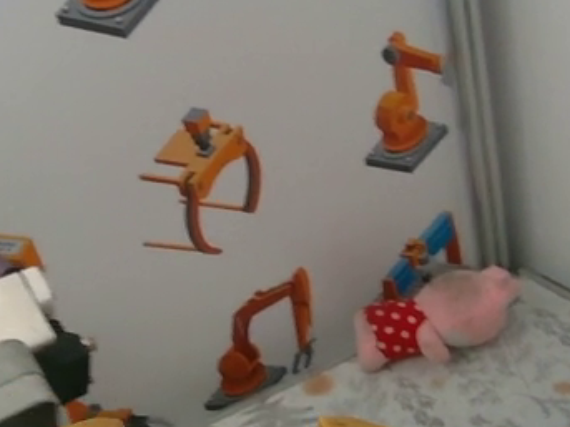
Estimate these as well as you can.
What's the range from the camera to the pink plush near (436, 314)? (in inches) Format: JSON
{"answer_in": 31.6}
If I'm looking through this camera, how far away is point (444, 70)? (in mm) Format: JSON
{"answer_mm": 869}
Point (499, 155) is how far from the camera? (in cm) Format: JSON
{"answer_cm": 93.5}
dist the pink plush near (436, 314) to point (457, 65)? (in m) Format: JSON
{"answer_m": 0.319}
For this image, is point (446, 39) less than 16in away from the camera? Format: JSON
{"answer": false}
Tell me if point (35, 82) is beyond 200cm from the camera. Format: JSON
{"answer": false}
